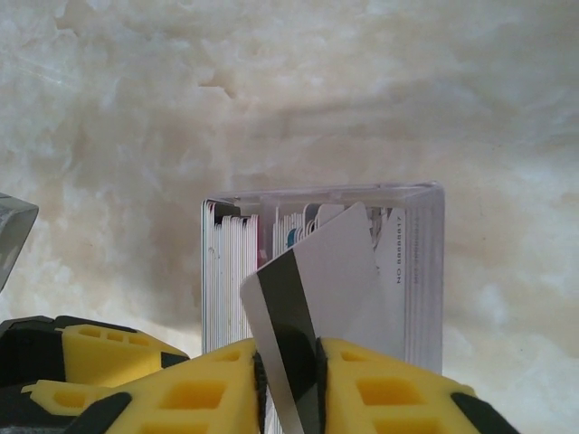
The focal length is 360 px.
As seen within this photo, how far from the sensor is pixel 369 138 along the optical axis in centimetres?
17.4

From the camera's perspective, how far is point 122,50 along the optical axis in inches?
9.68

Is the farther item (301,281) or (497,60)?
(497,60)

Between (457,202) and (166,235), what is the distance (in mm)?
171

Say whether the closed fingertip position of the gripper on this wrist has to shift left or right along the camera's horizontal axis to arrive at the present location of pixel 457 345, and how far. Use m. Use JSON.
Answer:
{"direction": "right", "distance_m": 0.074}

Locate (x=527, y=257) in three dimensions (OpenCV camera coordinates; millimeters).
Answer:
(99, 15, 146)

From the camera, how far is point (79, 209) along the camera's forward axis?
26.6 cm

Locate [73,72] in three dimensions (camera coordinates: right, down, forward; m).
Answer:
(-0.164, -0.113, 0.268)

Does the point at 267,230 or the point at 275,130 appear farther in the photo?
the point at 275,130

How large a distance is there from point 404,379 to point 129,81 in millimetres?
253

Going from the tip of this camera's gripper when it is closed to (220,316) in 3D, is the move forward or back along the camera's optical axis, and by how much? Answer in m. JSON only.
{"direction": "forward", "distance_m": 0.047}

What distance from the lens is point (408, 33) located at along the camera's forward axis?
0.544 ft

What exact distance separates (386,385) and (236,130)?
0.17 metres

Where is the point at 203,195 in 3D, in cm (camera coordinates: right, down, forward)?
(-5.3, -1.5, 21.6)

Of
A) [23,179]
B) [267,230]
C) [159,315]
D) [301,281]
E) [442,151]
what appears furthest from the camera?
[23,179]

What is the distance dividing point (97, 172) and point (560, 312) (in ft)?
0.93

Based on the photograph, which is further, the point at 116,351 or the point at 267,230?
the point at 116,351

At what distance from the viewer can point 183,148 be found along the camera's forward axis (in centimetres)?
22.3

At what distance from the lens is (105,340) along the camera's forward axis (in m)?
0.17

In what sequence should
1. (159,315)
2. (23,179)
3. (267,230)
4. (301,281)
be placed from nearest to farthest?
(301,281) → (267,230) → (159,315) → (23,179)

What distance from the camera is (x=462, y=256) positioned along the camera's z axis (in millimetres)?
156

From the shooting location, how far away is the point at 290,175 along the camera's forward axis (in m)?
0.19

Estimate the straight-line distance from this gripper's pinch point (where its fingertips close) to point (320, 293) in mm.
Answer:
18

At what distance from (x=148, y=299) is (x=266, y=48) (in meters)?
0.17

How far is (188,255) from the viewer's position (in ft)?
0.73

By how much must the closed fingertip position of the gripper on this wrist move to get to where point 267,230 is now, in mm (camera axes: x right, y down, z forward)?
(-9, -32, 43)

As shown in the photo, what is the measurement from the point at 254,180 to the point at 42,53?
22.8 cm
